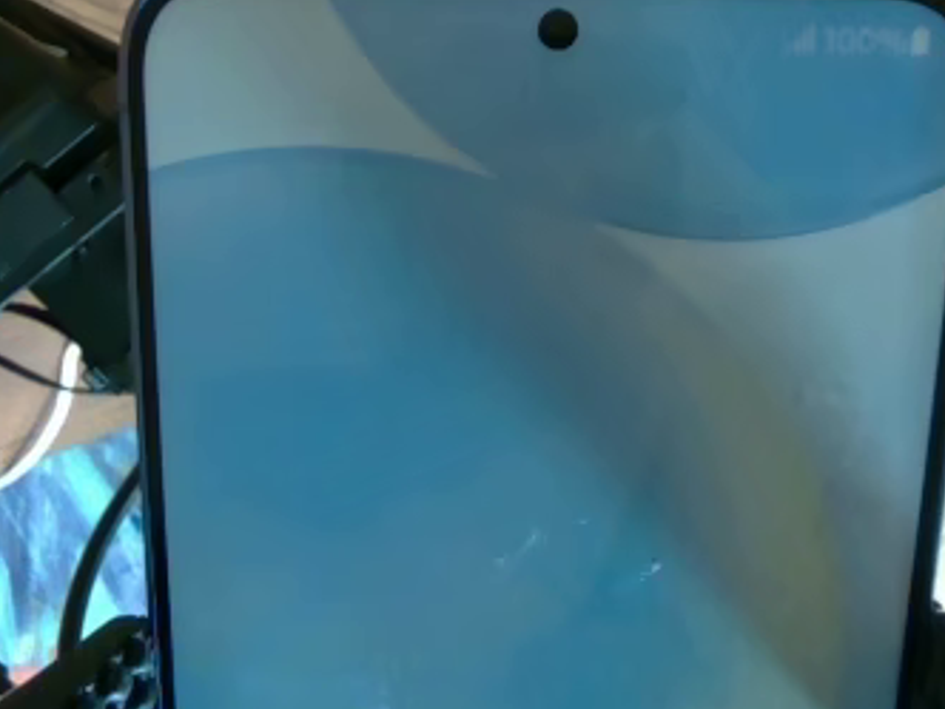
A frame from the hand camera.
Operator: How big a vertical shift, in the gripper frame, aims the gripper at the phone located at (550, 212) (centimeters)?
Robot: 4.7 centimetres up
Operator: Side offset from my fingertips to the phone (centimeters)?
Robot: 0.5 centimetres to the right
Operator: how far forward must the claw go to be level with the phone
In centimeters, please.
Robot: 0.6 centimetres
